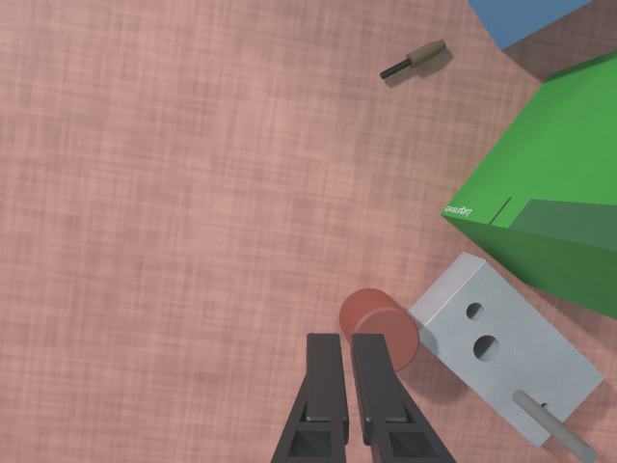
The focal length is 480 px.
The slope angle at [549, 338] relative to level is 0°.
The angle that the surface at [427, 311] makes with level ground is 90°.
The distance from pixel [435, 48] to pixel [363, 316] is 14.7 cm.
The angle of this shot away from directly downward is 8°.
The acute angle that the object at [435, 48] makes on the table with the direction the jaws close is 28°.
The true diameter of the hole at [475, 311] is 1.0 cm.
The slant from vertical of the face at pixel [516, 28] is 0°.
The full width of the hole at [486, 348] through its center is 1.5 cm.
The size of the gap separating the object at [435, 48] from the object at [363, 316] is 11.6 cm.
